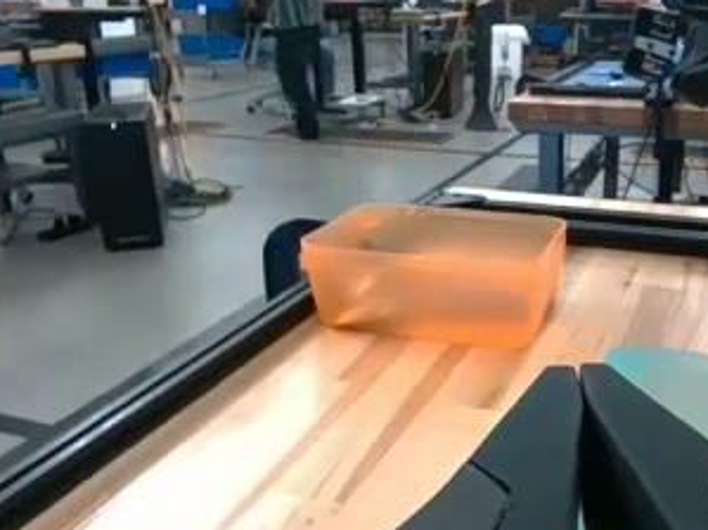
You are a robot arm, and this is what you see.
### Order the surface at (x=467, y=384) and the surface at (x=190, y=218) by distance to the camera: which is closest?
It's the surface at (x=467, y=384).

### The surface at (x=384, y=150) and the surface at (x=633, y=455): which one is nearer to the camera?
The surface at (x=633, y=455).

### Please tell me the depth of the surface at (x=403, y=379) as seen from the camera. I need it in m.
The surface at (x=403, y=379) sits about 0.52 metres away.

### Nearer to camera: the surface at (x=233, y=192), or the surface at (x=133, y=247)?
the surface at (x=133, y=247)

